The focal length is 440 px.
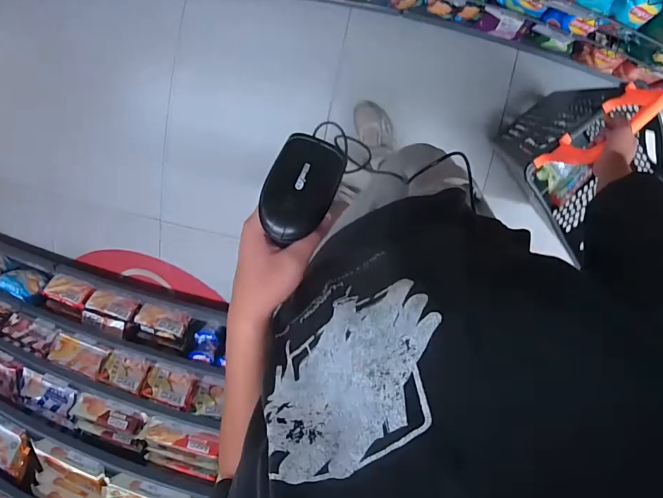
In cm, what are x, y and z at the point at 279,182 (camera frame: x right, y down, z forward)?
(-4.8, -6.1, 39.4)

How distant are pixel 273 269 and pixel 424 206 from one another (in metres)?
0.21

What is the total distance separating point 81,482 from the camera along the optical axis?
0.90 meters

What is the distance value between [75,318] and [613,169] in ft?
5.50

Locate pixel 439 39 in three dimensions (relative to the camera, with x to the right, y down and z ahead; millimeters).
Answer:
(347, -673, 1256)

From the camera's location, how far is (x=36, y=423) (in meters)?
1.09

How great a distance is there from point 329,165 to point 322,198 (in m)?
0.03

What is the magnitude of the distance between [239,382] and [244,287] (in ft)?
0.34

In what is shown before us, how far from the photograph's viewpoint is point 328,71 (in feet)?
4.40

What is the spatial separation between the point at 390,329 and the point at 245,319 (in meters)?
0.17

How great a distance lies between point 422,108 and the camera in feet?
4.48

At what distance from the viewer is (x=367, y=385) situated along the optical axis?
0.30 meters

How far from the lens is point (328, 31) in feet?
4.27

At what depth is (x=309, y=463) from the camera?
26.5cm

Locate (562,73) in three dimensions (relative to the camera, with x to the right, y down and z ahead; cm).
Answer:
(74.9, -55.4, 117.7)

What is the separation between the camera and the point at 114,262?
1637 mm

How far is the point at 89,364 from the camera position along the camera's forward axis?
4.173ft
